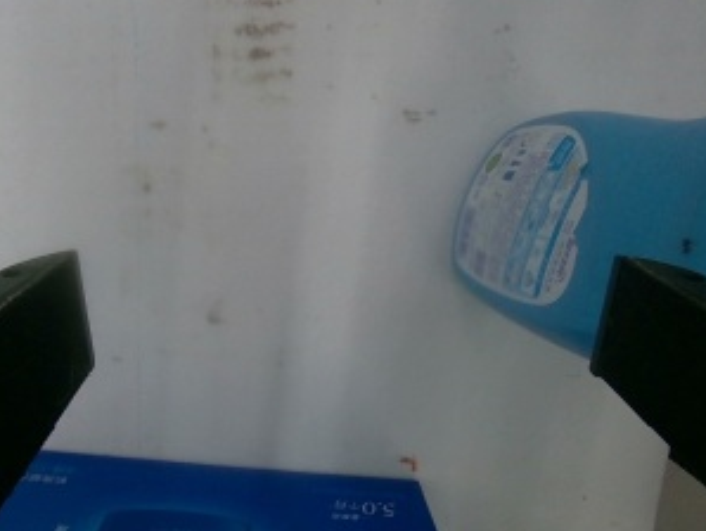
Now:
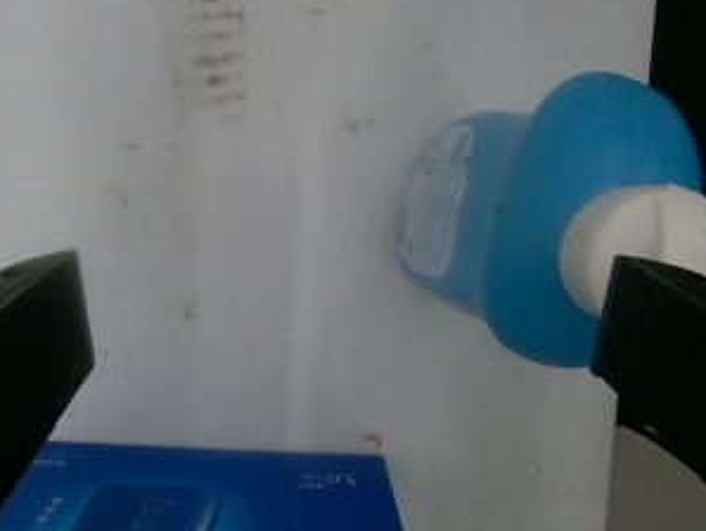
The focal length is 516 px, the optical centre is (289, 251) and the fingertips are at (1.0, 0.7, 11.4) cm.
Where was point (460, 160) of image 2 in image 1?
[570, 168]
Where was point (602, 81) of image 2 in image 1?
out of view
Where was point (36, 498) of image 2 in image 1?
[39, 523]
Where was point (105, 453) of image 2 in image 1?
[114, 469]
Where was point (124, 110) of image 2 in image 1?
[151, 81]
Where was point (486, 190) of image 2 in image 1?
[634, 213]
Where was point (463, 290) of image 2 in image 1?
[582, 327]
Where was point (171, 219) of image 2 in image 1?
[199, 210]
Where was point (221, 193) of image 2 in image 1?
[258, 183]
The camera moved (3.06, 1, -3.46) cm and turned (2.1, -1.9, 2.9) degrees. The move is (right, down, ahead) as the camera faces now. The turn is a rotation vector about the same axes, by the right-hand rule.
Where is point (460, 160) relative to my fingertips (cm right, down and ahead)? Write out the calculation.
Same point in image 1: (570, 168)
Lens distortion: small
Corrected for the turn = (570, 168) rotated by (-2.1, 1.9, -2.9) degrees = (587, 171)
Disparity in x = 587 - 460 = 127 px
Pixels from centre = 587 - 289 = 298 px
Depth = (focal length * move right - pixels from centre * move ahead) / disparity = (516 * 3.06 - 298 * (-3.46)) / 127 = (1578.96 - (-1031.08)) / 127 = 2610.04 / 127 = 20.6 cm
Right of the camera = (x - centre x) * depth / focal length = (460 - 289) * 20.6 / 516 = 6.8 cm
Down from the camera = (y - centre y) * depth / focal length = (160 - 251) * 20.6 / 516 = -3.6 cm
From the fingertips = (right, down, depth) - fingertips = (6.8, -3.6, 20.6) - (1.0, 0.7, 11.4) = (5.8, -4.3, 9.2) cm
Would the fingertips close on that exact spot? no
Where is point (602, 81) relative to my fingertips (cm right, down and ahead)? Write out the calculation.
Same point in image 1: out of view, so can't triangulate
Depth by eye ~ 14.1 cm
Right of the camera ~ 8.7 cm
Down from the camera ~ -4.7 cm
From the fingertips = (right, down, depth) - fingertips = (8.7, -4.7, 14.1) - (1.0, 0.7, 11.4) = (7.7, -5.4, 2.7) cm
Would the fingertips close on that exact spot? no
